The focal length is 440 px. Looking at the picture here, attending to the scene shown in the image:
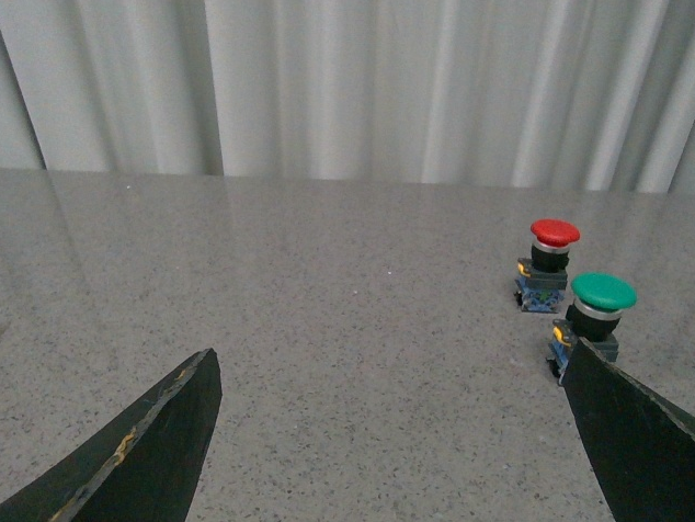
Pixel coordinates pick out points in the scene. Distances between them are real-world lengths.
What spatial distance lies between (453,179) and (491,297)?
33.3cm

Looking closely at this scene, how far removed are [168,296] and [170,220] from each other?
0.185m

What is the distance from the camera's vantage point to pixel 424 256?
476mm

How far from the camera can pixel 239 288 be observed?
16.23 inches

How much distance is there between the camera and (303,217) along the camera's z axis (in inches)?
22.41

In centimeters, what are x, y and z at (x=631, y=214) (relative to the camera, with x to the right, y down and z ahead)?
(39.0, -6.4, 59.6)

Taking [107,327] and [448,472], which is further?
[107,327]

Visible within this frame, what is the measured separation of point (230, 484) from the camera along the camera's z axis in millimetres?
234

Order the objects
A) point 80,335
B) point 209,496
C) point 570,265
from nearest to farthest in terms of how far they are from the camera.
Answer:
point 209,496 → point 80,335 → point 570,265

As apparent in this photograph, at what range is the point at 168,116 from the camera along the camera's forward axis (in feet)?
2.167

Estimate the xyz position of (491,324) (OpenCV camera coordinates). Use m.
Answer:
(0.121, 0.053, 0.367)

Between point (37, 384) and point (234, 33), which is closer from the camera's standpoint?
point (37, 384)

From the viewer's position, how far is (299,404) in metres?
0.285

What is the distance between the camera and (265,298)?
39.7 cm

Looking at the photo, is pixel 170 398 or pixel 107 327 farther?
pixel 107 327

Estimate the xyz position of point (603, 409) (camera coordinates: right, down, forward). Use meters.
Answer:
(0.051, 0.030, 0.086)

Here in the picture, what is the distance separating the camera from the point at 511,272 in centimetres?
44.6

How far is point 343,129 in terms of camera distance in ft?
2.164

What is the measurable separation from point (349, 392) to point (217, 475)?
97 mm

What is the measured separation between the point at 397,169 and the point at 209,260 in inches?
14.06

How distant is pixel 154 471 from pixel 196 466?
0.019 metres

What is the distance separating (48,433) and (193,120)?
0.534 meters

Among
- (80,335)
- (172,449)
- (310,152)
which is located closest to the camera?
(172,449)
